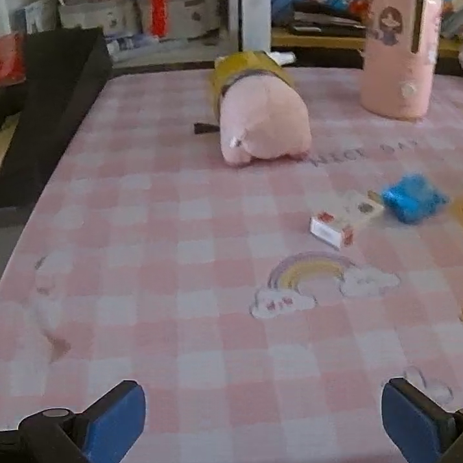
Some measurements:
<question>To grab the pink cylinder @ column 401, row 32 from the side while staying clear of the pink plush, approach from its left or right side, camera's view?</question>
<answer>right</answer>
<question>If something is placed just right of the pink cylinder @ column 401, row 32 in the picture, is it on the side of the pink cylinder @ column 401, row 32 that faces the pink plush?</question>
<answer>no</answer>
